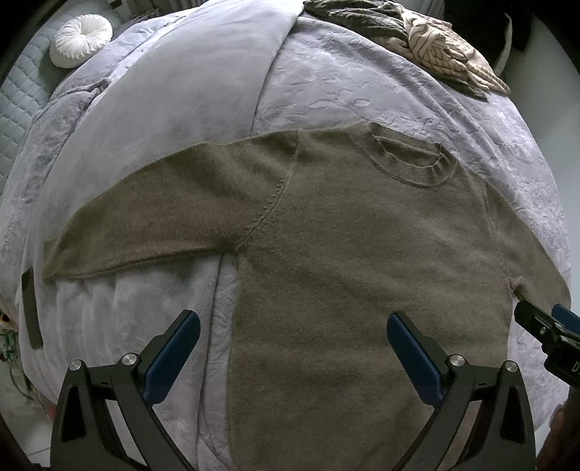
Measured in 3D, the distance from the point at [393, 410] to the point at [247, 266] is 24 cm.
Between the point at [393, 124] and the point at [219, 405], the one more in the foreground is the point at [219, 405].
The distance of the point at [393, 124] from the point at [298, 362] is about 35 cm.
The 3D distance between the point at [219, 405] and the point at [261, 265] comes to 17 cm.
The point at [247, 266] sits 24 cm from the camera.
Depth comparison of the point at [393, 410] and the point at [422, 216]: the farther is the point at [422, 216].
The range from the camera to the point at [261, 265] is 24 cm.
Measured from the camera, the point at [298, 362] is 21 cm away.
